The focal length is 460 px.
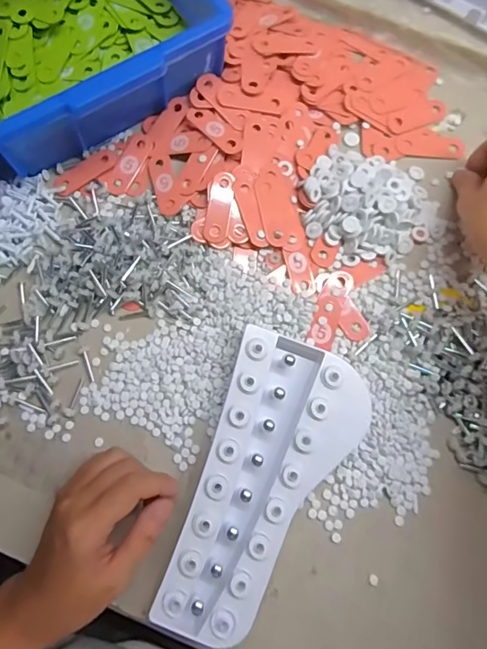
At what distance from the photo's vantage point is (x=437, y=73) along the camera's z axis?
48.0cm

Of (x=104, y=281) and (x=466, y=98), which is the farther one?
(x=466, y=98)

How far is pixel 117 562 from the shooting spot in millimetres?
330

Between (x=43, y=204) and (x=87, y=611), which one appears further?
(x=43, y=204)

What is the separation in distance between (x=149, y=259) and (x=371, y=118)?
0.882 feet

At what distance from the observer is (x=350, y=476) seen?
1.350 feet

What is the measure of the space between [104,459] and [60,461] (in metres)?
0.07

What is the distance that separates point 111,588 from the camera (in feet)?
1.08

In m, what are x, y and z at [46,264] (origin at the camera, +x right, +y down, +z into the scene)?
(-0.187, -0.058, 0.407)

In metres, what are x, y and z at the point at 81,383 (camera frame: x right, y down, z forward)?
(-0.146, 0.050, 0.400)

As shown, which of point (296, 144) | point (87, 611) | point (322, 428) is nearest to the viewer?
point (87, 611)

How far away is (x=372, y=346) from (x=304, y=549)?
0.18 meters

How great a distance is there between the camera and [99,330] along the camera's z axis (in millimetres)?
409

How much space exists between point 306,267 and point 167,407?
179 mm

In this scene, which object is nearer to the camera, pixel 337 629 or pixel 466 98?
pixel 337 629

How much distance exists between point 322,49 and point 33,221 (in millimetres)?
343

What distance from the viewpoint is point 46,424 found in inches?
15.29

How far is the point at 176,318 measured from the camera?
41.6 cm

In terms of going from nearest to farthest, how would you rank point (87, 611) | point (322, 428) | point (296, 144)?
point (87, 611) < point (322, 428) < point (296, 144)

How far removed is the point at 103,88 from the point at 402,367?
348mm

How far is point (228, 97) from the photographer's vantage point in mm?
423

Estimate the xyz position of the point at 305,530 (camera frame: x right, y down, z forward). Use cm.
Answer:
(4.6, 16.2, 40.3)

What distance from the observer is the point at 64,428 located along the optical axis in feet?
1.28
